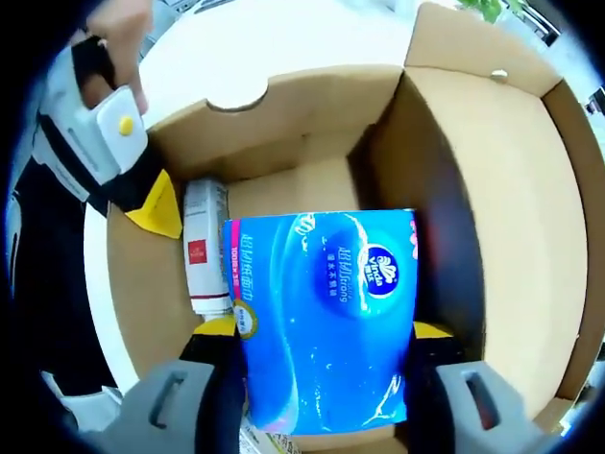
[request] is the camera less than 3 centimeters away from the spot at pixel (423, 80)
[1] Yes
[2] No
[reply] 2
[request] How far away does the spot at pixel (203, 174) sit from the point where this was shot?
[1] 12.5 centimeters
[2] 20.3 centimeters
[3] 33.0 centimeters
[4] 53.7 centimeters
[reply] 1
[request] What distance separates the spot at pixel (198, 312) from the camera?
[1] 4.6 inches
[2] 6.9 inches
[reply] 1
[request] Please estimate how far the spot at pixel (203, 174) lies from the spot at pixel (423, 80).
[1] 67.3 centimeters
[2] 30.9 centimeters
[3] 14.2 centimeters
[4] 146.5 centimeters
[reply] 3
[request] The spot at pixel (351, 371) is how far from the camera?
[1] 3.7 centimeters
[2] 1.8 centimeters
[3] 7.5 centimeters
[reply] 3
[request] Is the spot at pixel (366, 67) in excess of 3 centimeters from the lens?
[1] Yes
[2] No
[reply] 1
